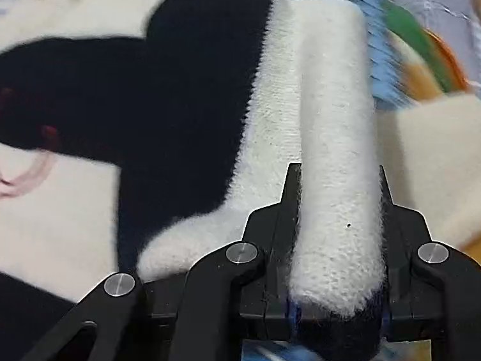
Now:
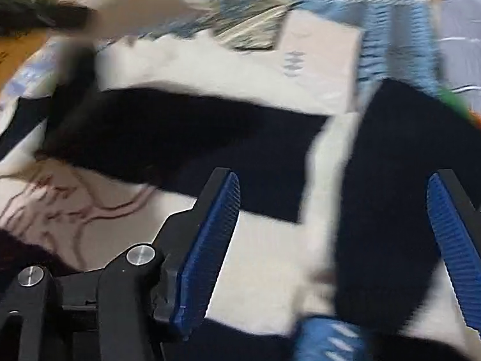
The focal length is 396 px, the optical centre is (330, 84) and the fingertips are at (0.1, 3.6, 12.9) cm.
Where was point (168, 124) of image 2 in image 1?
[69, 75]
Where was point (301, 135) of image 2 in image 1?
[212, 68]
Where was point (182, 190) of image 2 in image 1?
[82, 151]
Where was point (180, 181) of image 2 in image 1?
[80, 140]
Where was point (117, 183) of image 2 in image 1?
[18, 153]
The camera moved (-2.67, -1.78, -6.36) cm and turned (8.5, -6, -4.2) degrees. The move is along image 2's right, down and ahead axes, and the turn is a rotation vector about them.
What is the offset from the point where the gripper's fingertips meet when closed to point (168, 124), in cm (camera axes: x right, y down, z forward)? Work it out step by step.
Same point in image 1: (69, 75)
Lens distortion: too large to triangulate
Depth by eye ≈ 34.1 cm
Right of the camera ≈ -14.8 cm
Down from the camera ≈ 3.6 cm
Offset = (right, down, depth) - fingertips = (-14.8, 3.6, 34.1) - (0.1, 3.6, 12.9) = (-14.9, 0.0, 21.2) cm
Would closing now pinch that exact spot? no
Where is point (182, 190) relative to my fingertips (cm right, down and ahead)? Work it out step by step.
Same point in image 1: (82, 151)
Lens distortion: too large to triangulate
Depth by eye ≈ 29.5 cm
Right of the camera ≈ -11.9 cm
Down from the camera ≈ 8.5 cm
Offset = (right, down, depth) - fingertips = (-11.9, 8.5, 29.5) - (0.1, 3.6, 12.9) = (-12.0, 4.9, 16.6) cm
Would closing now pinch that exact spot? no
